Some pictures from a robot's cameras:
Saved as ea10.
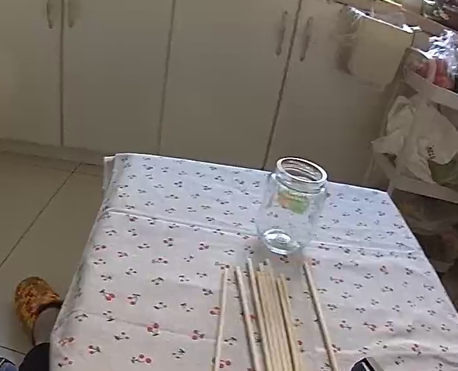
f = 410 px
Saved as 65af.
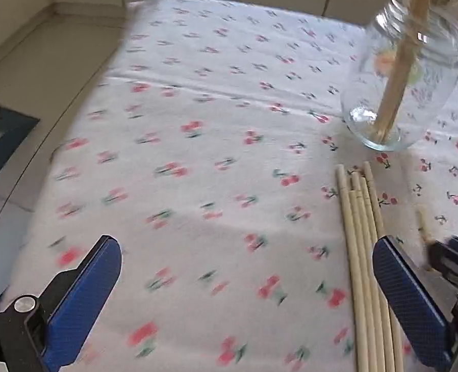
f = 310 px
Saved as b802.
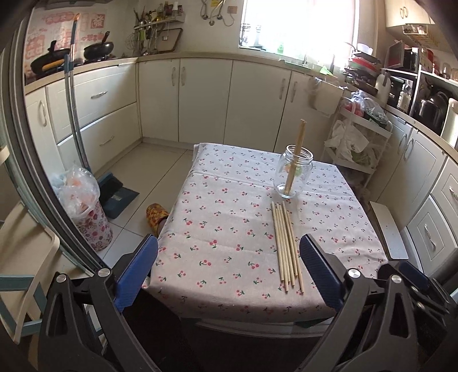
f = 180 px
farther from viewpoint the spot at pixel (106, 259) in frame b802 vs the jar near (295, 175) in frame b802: spot at pixel (106, 259) in frame b802
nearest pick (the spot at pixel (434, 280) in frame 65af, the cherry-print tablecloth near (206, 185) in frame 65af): spot at pixel (434, 280) in frame 65af
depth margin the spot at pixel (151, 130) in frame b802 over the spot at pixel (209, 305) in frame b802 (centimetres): 113
